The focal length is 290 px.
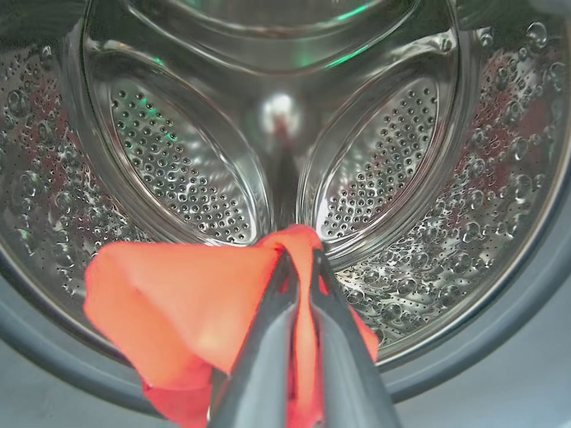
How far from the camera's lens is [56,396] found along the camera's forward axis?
140mm

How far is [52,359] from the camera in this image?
0.157 meters

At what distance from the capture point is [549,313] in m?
0.110

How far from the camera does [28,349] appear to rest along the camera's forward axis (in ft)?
0.500

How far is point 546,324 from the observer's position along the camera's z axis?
0.360 feet

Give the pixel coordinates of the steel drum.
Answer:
(404, 148)
